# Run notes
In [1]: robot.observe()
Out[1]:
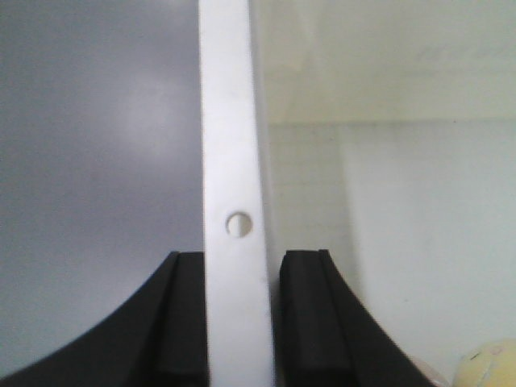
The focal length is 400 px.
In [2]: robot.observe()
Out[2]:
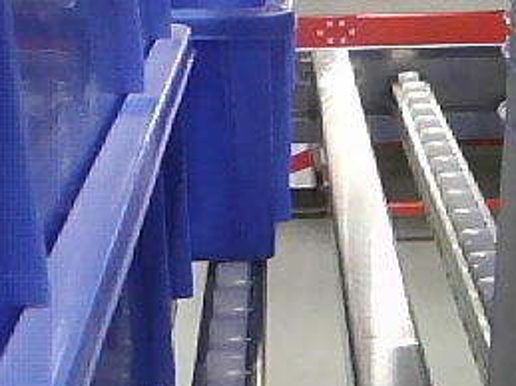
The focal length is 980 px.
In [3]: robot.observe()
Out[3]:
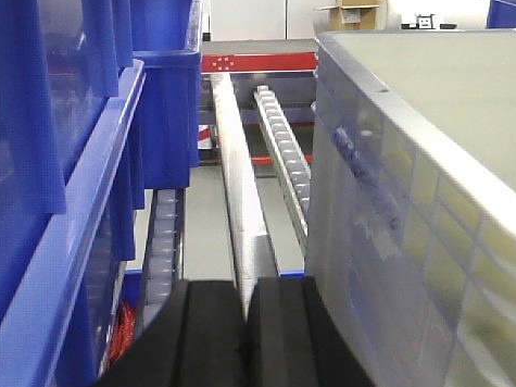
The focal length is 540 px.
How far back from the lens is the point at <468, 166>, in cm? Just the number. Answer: 18.0
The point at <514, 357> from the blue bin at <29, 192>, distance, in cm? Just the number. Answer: 19.6
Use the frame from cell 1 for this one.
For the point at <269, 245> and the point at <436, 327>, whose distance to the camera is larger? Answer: point at <436, 327>
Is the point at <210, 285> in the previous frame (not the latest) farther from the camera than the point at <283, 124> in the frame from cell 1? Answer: Yes
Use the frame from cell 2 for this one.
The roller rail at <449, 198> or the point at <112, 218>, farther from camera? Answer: roller rail at <449, 198>
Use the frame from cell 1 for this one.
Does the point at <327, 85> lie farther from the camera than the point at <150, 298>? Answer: Yes
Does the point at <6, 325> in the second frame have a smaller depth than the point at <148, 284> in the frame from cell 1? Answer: No
